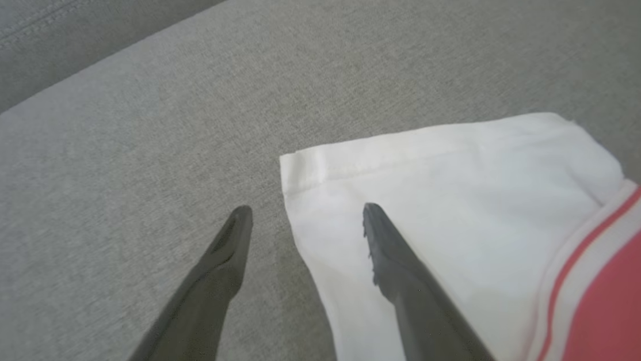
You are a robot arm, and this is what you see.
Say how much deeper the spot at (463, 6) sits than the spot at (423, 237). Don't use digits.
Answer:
five centimetres
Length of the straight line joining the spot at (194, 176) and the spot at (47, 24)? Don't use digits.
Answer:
twenty-two centimetres
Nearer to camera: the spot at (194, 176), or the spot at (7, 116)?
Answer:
the spot at (194, 176)
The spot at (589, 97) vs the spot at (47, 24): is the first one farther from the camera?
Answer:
nope
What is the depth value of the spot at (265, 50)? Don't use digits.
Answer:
sixteen centimetres
